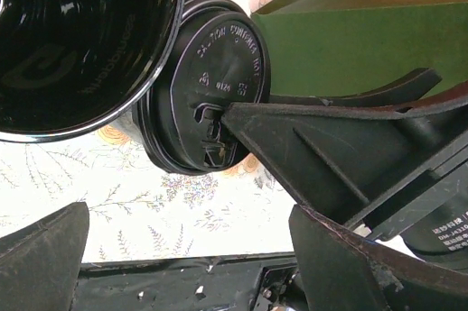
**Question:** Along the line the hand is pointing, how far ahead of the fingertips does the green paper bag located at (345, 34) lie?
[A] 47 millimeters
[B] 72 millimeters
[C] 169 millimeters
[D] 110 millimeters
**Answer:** C

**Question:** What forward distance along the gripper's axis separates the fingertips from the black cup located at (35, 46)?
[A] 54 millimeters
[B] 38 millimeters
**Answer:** A

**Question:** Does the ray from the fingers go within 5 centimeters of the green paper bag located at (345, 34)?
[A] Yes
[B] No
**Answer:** B

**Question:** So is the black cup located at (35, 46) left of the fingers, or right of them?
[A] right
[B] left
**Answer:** B

